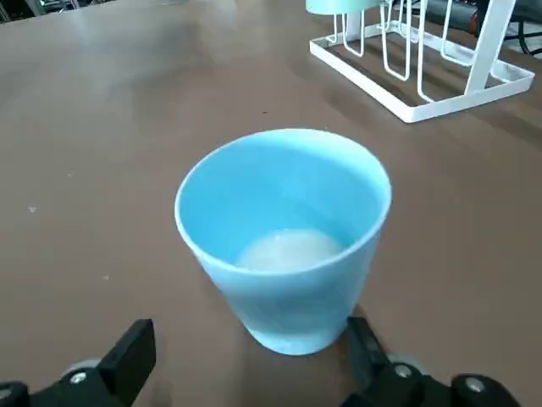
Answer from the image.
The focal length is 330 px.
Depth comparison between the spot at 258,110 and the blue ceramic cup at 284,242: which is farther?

the spot at 258,110

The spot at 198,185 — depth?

5.5 inches

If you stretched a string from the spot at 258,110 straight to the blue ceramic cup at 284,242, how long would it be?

8.2 inches

